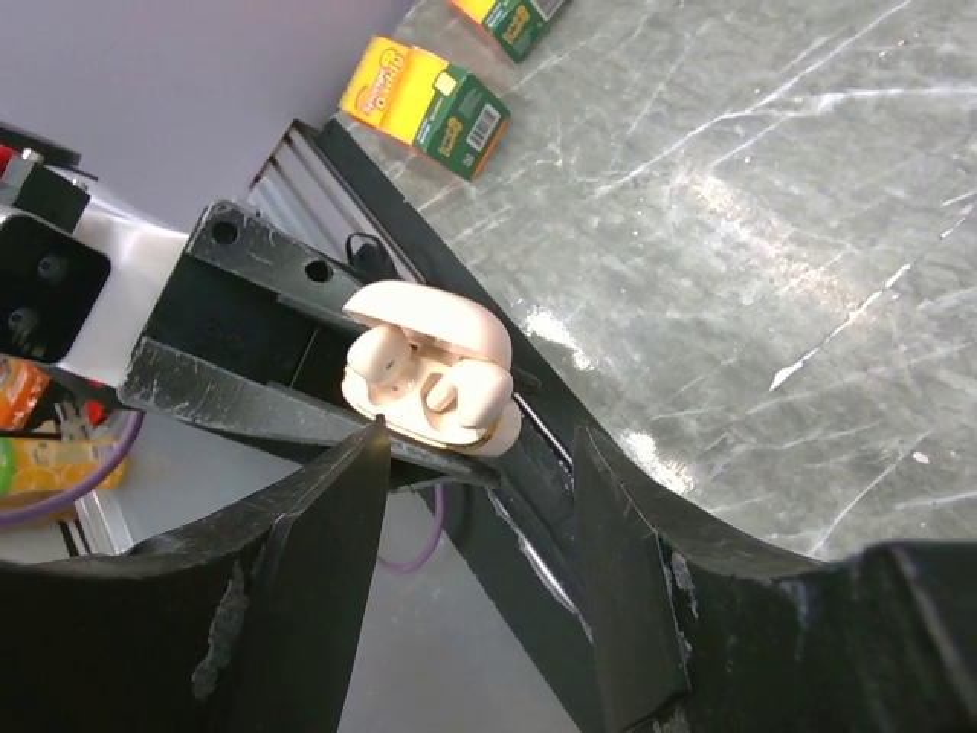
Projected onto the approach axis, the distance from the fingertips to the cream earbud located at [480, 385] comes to 11mm.
